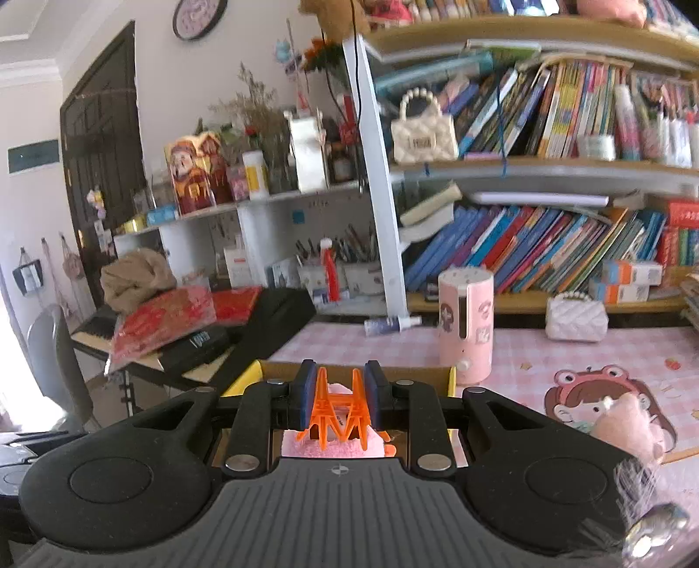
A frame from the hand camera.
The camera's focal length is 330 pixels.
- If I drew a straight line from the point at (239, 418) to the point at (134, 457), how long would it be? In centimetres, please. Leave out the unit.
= 2.8
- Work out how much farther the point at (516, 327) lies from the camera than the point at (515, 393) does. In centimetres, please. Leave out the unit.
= 18.7
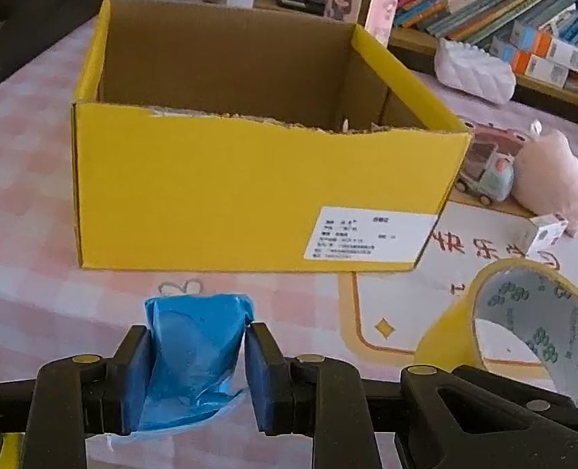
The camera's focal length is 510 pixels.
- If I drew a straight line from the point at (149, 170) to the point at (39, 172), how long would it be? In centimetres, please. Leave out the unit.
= 16.0
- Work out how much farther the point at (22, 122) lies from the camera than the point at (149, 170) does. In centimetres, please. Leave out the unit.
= 15.1
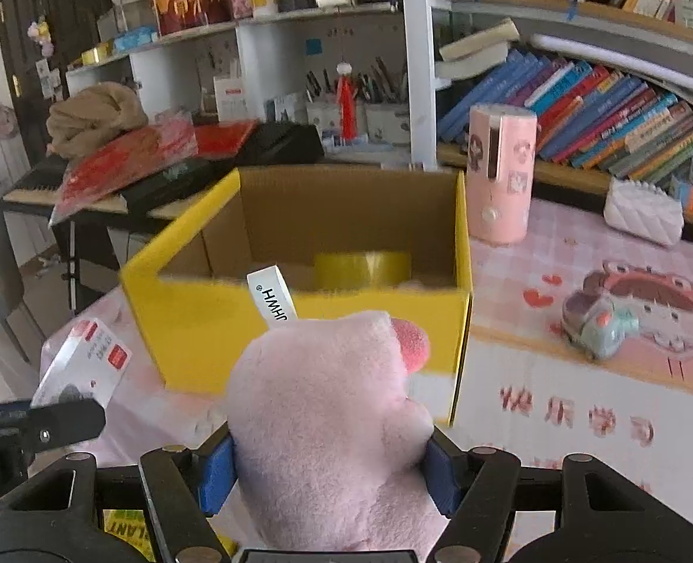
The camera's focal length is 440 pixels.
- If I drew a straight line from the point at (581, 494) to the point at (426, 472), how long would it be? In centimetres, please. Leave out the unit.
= 5.0
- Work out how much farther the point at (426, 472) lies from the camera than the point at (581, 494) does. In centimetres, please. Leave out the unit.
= 4.2
